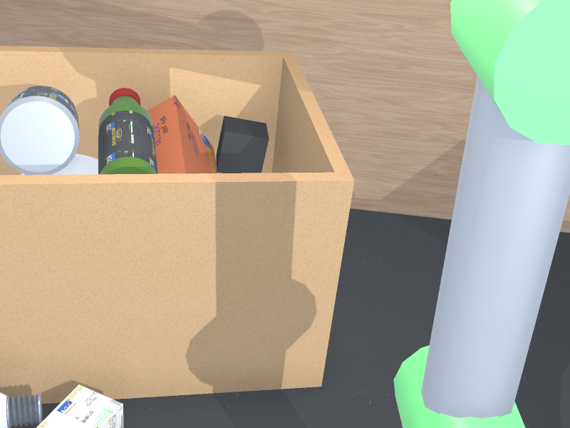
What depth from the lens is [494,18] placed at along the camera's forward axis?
311mm

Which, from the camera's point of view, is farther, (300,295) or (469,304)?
(300,295)

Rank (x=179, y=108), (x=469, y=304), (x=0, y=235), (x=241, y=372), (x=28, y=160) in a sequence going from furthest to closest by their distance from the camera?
(x=179, y=108), (x=241, y=372), (x=28, y=160), (x=0, y=235), (x=469, y=304)

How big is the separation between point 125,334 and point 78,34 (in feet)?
2.252

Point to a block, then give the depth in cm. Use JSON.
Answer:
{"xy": [241, 146], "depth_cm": 80.6}

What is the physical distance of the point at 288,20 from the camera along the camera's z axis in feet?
3.923

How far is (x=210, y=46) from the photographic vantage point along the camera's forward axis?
1.224 meters

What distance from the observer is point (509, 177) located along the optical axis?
1.129 feet

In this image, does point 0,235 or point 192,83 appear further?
point 192,83

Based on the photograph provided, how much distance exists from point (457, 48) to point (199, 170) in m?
0.590

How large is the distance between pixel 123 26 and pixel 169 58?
44.1cm

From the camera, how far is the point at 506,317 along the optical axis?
38.3 cm

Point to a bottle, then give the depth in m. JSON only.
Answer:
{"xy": [126, 136], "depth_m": 0.697}

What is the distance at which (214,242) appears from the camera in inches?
25.25

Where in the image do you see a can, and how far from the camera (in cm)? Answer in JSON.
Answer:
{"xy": [39, 131], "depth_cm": 66.4}

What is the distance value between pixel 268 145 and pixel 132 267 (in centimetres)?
29.1

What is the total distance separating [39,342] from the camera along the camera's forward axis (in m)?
0.666

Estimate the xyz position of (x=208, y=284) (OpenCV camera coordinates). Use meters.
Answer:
(-0.062, 0.057, 0.663)

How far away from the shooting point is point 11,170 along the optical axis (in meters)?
0.850

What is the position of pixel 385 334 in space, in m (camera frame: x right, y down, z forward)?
(0.101, 0.121, 0.821)
